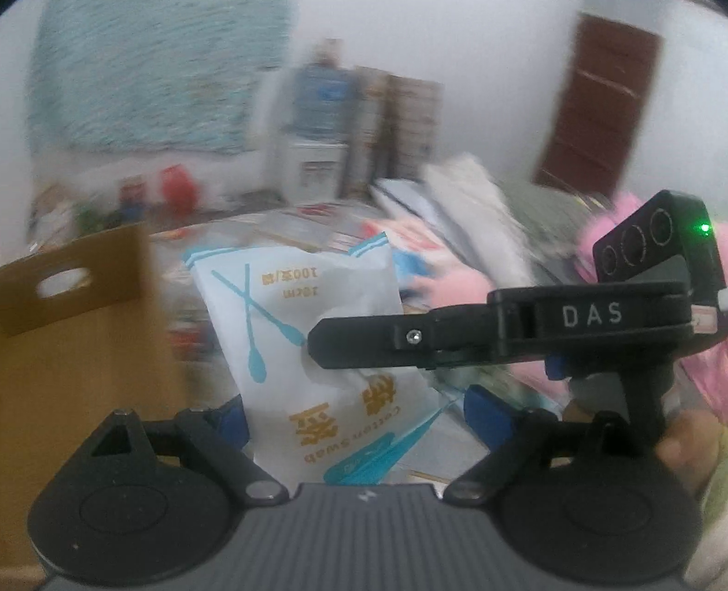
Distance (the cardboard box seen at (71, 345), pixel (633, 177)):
3.1m.
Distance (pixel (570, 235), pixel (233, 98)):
1.6m.
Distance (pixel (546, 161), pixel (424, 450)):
3.1m.
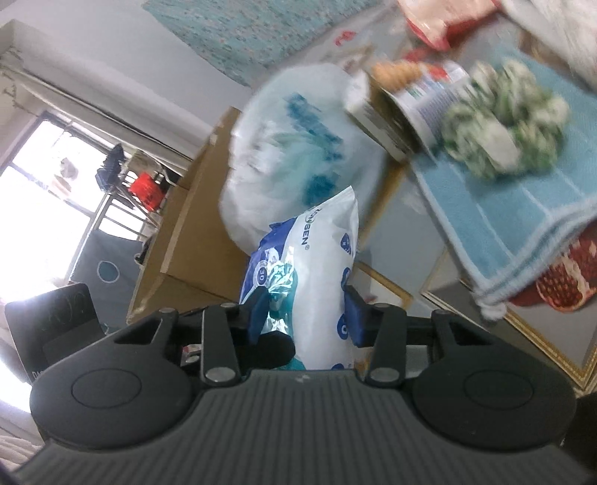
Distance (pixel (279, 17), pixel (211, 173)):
1.7m.
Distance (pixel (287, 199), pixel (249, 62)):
1.9m.
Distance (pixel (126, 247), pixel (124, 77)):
1.7m.
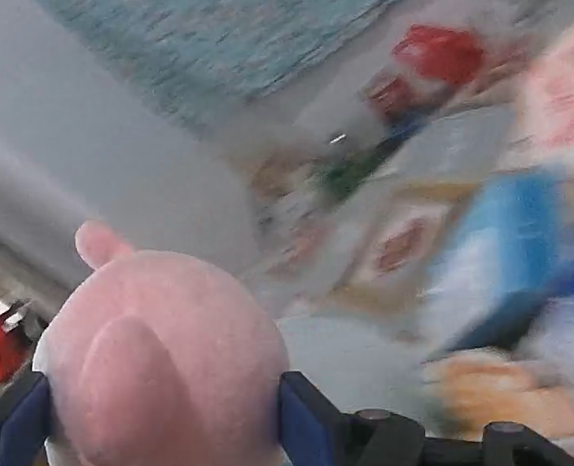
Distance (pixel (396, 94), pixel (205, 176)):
0.8m.
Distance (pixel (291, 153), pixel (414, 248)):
1.7m.
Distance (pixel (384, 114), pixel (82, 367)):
1.9m.
